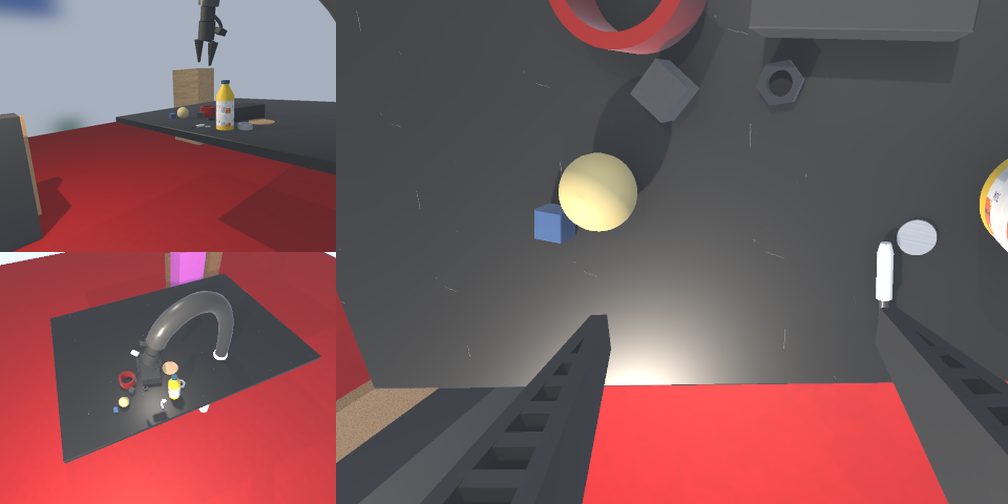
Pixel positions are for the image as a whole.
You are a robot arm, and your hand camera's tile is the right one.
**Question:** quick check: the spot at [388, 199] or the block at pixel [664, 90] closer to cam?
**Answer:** The block at pixel [664, 90]

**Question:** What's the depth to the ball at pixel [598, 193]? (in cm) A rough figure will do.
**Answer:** ~34 cm

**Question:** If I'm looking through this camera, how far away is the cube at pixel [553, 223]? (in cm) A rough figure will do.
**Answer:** ~39 cm

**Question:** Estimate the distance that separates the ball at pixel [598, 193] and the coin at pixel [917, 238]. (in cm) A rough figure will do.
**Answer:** ~21 cm

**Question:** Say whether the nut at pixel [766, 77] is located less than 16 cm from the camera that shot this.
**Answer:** No

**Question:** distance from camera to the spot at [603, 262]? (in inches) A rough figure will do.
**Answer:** ~16 in

